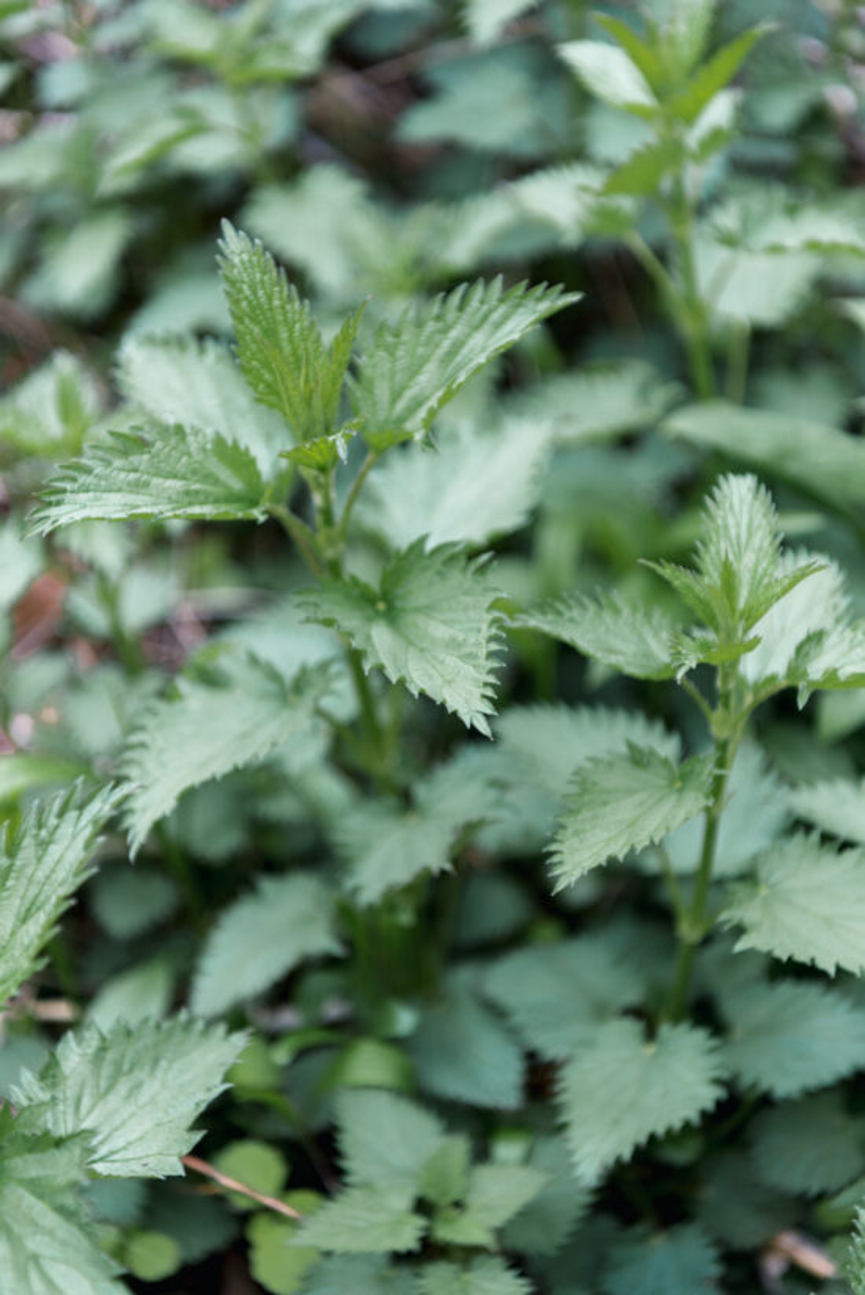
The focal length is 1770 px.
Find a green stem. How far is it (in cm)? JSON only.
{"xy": [702, 884], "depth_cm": 43.6}
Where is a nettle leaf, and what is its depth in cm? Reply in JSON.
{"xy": [153, 480], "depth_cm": 40.6}
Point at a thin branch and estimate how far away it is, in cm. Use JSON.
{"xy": [238, 1187], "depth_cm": 46.1}
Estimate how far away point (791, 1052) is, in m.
0.454
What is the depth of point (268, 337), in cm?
40.7
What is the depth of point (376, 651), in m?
0.404
